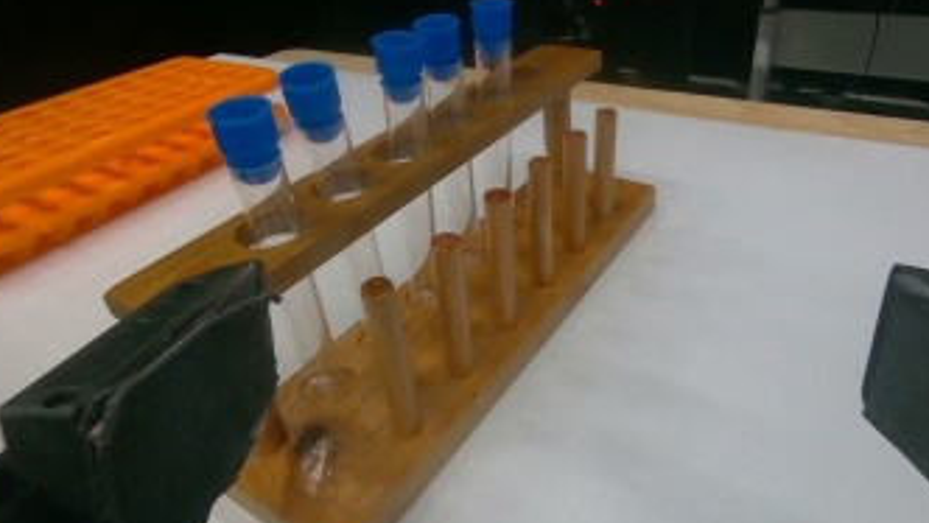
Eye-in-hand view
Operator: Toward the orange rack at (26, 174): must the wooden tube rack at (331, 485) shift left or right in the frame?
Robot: Left.
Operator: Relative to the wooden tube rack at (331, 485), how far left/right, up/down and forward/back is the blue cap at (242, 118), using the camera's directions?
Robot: 0.6 inches left; 4.2 inches up; 1.0 inches back.
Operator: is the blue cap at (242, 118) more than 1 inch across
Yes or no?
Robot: No.
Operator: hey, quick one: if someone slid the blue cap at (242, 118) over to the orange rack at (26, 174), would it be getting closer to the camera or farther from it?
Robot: Farther.
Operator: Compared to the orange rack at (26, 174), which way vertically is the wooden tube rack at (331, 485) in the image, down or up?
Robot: Down.
